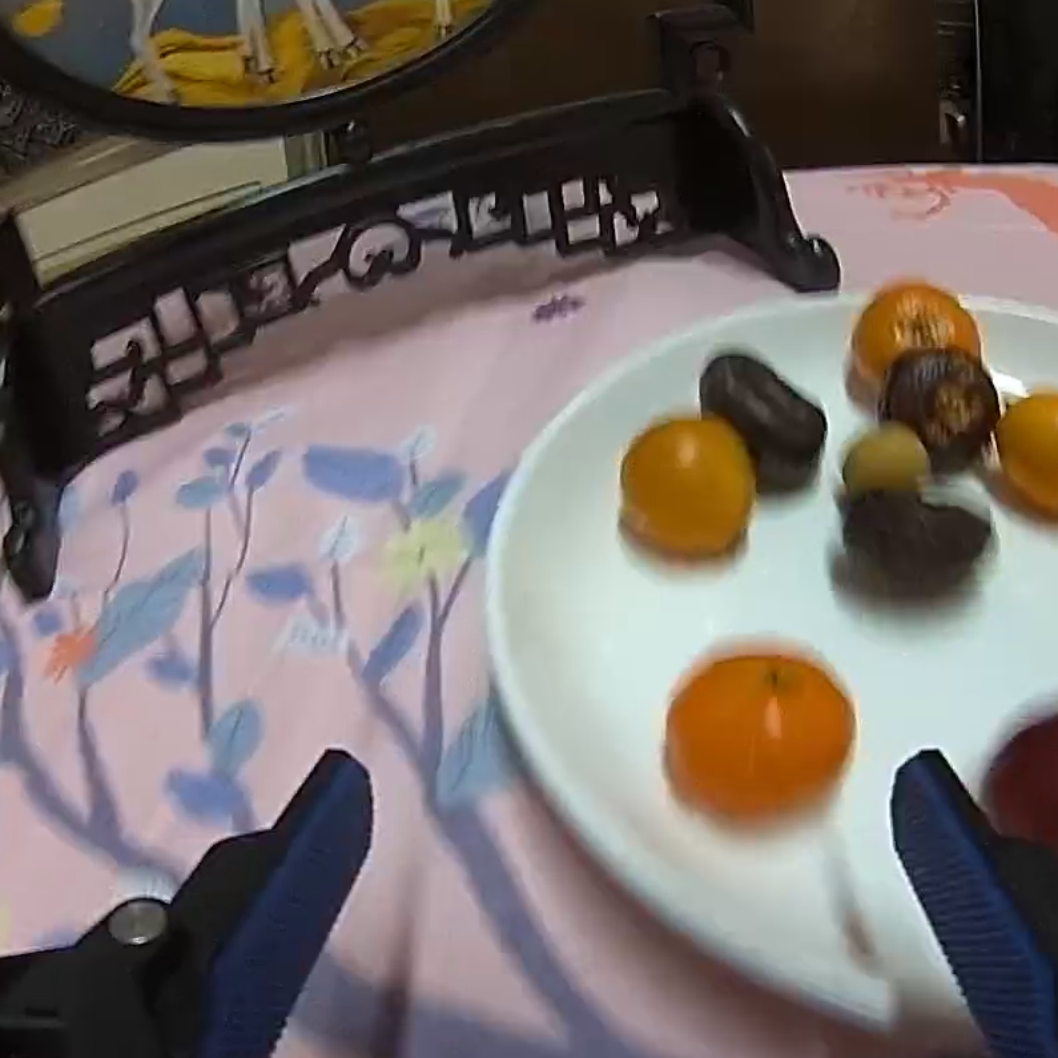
Q: Which way should a virtual pan shift the view, right or left, so that the round orange mandarin at [759, 739] drifts toward the centre?
A: right
Q: To turn away from the round orange mandarin at [759, 739], should the wrist camera pan left or right?
A: left
